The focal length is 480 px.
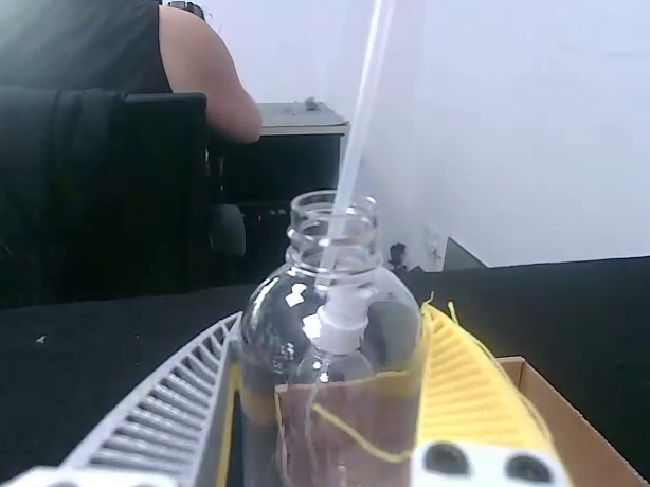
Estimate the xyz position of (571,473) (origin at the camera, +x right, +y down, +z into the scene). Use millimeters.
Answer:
(128, 120, 256)

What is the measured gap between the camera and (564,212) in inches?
39.51

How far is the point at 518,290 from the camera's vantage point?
504mm

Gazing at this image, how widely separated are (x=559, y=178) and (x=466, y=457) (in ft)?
3.461

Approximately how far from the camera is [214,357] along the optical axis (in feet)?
0.368

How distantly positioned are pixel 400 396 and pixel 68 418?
28.4 cm

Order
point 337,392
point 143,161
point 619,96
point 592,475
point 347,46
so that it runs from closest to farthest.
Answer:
point 337,392, point 592,475, point 143,161, point 619,96, point 347,46

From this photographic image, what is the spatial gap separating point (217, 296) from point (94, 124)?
30.6cm

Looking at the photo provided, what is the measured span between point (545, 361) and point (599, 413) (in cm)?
5.9

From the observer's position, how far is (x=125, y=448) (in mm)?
86

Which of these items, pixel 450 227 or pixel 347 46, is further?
pixel 347 46

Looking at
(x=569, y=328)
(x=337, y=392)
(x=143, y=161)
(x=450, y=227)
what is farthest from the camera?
(x=450, y=227)

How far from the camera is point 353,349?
110mm

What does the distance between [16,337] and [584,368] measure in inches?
18.18

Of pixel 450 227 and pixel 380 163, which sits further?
pixel 380 163

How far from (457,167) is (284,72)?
97.4 centimetres

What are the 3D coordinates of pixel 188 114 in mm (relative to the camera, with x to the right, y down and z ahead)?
(-187, -177, 657)

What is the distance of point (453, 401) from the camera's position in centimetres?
10.0

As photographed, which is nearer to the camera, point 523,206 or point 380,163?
point 523,206

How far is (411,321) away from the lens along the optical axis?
117 mm

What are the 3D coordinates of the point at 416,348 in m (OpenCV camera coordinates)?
(0.022, 0.025, 0.115)

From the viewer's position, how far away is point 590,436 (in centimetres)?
24.5

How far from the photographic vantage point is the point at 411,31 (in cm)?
162.9
